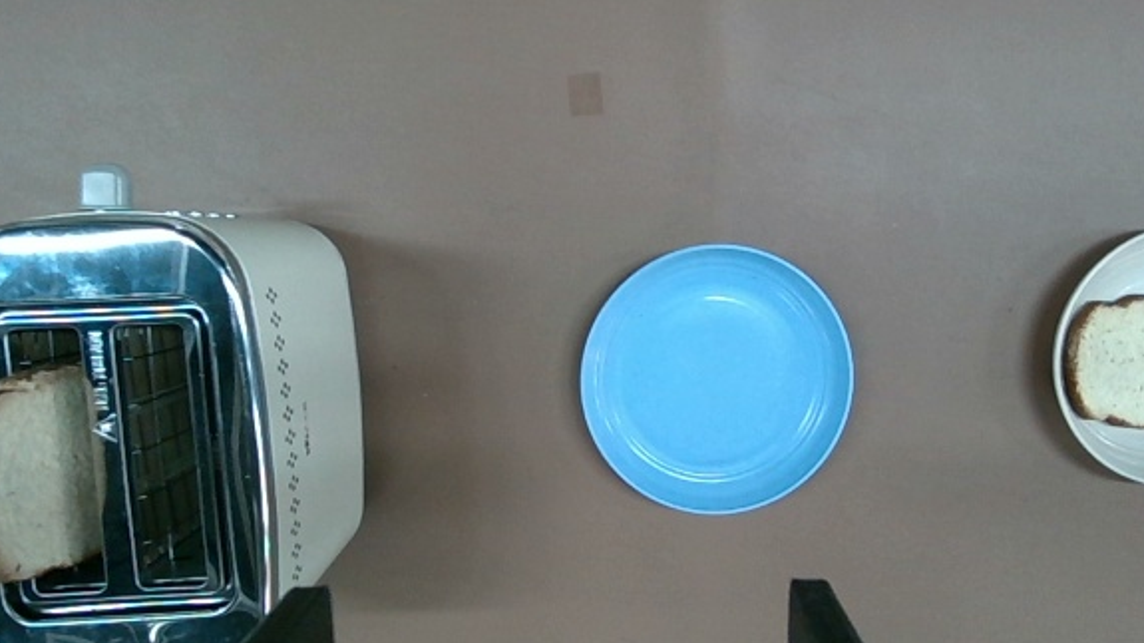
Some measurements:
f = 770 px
- Would pulling the toaster to the left bring it closer to the centre of the photo?
= no
- If the toaster were pushed sideways toward the image's nearest edge, would it go left or right?
= left
